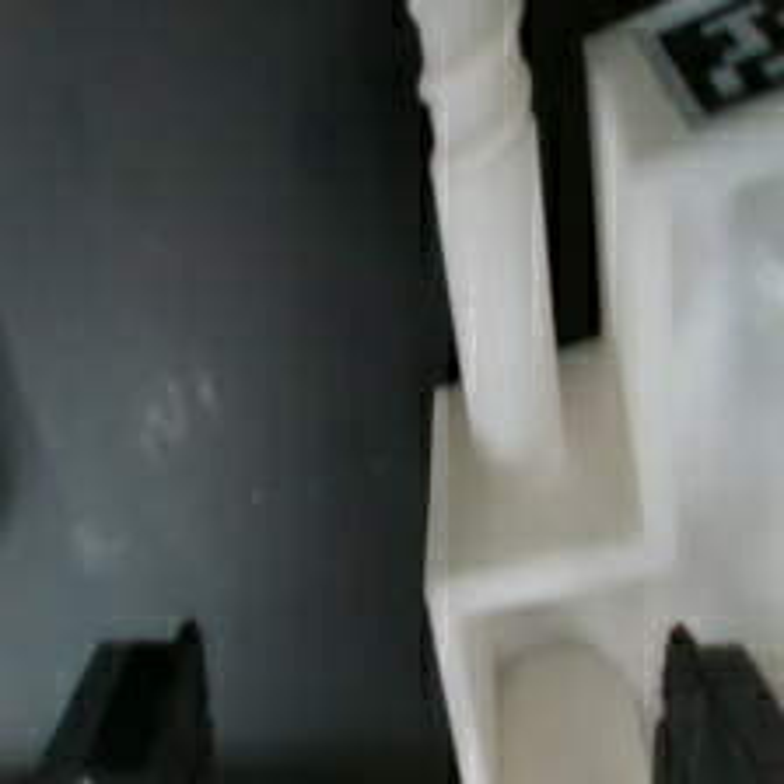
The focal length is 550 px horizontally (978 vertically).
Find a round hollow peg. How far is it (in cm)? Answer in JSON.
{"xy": [474, 89], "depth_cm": 7.2}
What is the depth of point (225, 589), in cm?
13.2
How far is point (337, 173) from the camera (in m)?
0.10
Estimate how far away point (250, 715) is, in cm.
14.5
